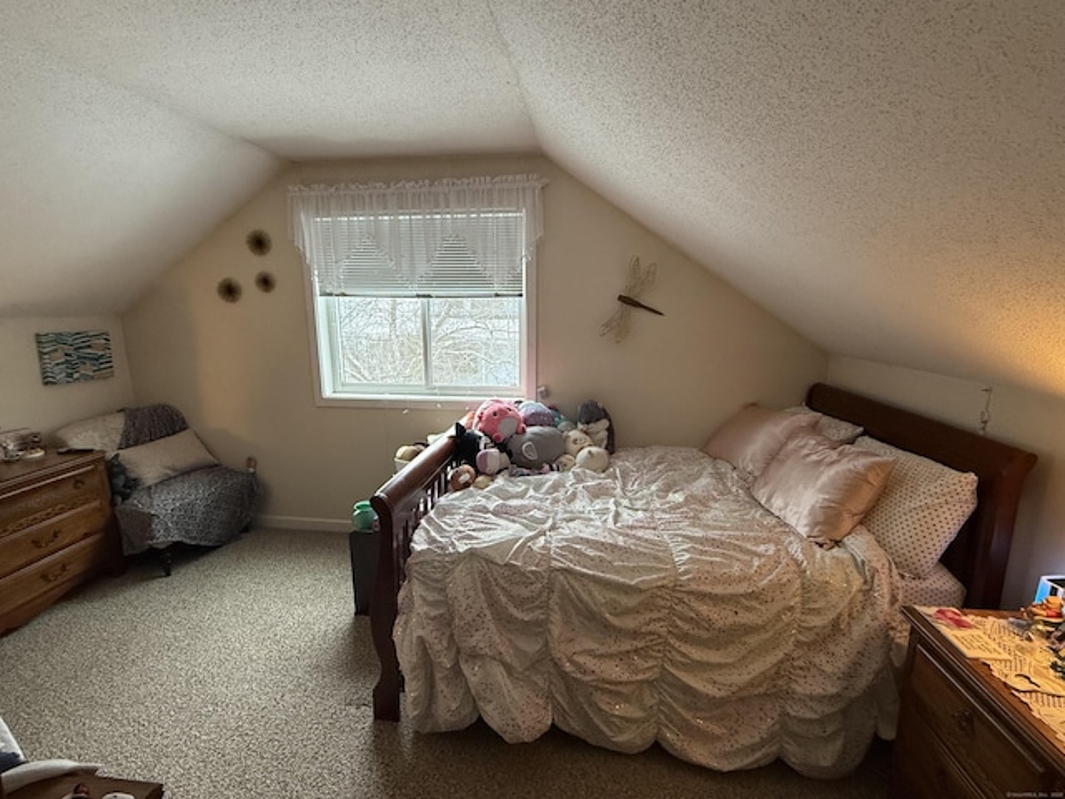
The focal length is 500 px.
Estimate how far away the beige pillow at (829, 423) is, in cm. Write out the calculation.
Endpoints: (785, 410), (860, 436)
True size ≈ 34.4 cm
Size in the image = sqrt((860 - 785)^2 + (436 - 410)^2) = 79 px
Depth = focal length * true size / size in the image = 500 * 34.4 / 79 = 217.7 cm
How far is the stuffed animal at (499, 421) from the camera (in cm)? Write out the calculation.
Endpoints: (472, 425), (525, 425)
True size ≈ 26.3 cm
Size in the image = 525 - 472 = 53 px
Depth = focal length * true size / size in the image = 500 * 26.3 / 53 = 248.1 cm
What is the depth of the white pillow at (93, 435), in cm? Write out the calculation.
Endpoints: (53, 441), (124, 423)
True size ≈ 40.1 cm
Size in the image = sqrt((124 - 53)^2 + (441 - 423)^2) = 73 px
Depth = focal length * true size / size in the image = 500 * 40.1 / 73 = 274.7 cm
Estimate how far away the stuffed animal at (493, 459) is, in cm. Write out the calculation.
Endpoints: (475, 461), (510, 461)
True size ≈ 16.0 cm
Size in the image = 510 - 475 = 35 px
Depth = focal length * true size / size in the image = 500 * 16.0 / 35 = 228.6 cm
